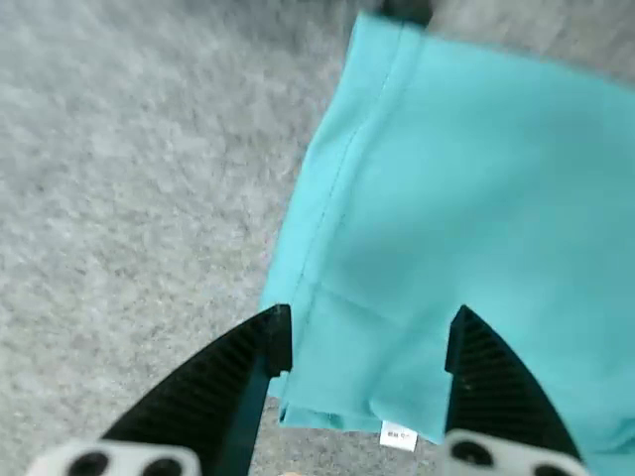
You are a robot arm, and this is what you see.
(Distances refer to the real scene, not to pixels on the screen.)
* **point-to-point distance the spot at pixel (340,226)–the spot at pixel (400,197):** 22 mm
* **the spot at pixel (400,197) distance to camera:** 152 mm
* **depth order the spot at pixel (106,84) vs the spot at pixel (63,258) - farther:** the spot at pixel (63,258)
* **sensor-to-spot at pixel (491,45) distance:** 134 mm
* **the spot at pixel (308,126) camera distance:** 144 mm
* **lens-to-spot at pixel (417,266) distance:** 162 mm
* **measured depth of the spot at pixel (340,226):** 156 mm
